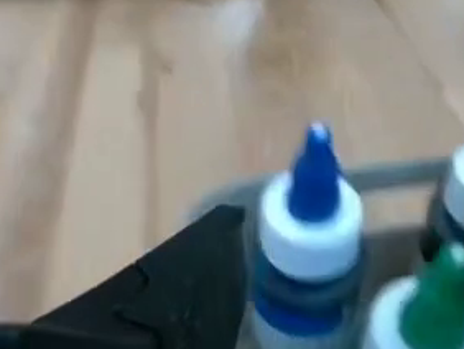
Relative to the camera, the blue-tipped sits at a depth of 13 centimeters.
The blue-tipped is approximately 1 centimeter in width.
